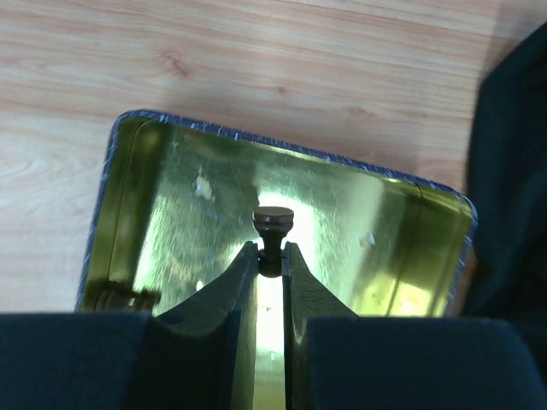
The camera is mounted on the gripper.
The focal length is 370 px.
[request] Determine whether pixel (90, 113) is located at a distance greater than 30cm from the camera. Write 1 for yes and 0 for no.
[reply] 0
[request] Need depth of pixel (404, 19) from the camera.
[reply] approx. 20.3cm
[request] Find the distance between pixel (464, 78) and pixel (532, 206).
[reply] approx. 8.5cm
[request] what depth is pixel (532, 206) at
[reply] approx. 20.6cm
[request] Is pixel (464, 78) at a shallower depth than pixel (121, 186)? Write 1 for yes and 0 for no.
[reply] 0
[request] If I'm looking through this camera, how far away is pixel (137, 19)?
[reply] approx. 18.5cm
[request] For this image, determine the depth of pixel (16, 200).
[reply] approx. 19.5cm
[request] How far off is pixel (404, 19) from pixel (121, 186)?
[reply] approx. 17.5cm
